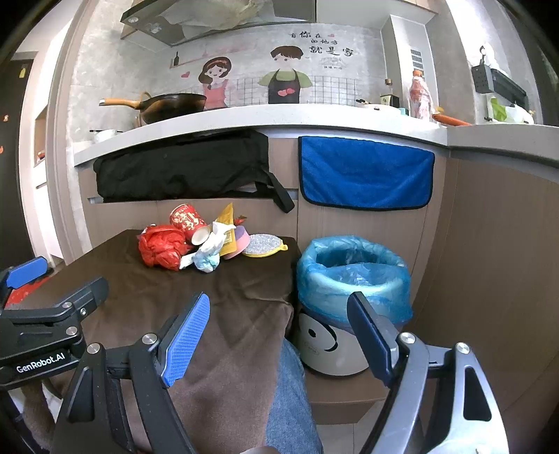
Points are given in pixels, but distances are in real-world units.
The direct distance between point (330, 294) and point (357, 180) works out to 11.1 inches.
Point (119, 94) is at a depth of 27.9 inches.
From where the picture was taken, point (357, 180) is about 18.8 inches away.
Point (228, 118) is at a depth of 17.9 inches.
The scene depth at point (148, 250) is 15.0 inches.
The range from the camera to point (300, 395) is 9.4 inches.
Relative to the camera, point (287, 352) sits at a depth of 11.8 inches.
Seen from the camera, point (330, 294) lies at a depth of 13.8 inches.
